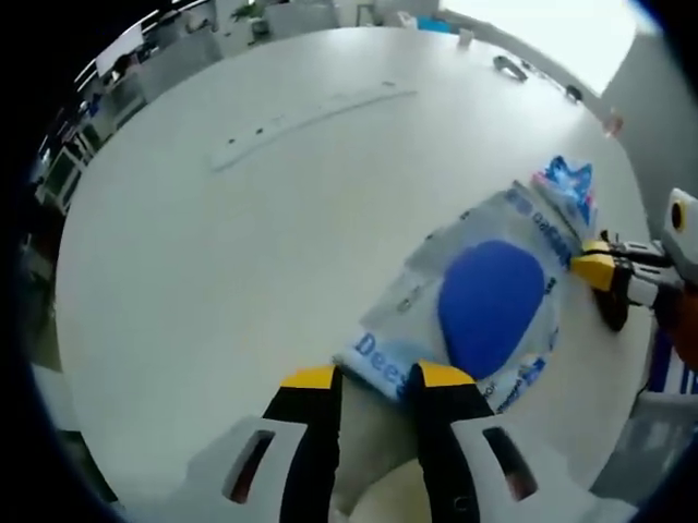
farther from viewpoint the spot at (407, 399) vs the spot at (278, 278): spot at (278, 278)
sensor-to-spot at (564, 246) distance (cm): 15.8
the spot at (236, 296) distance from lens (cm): 13.8
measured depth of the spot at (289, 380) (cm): 8.8
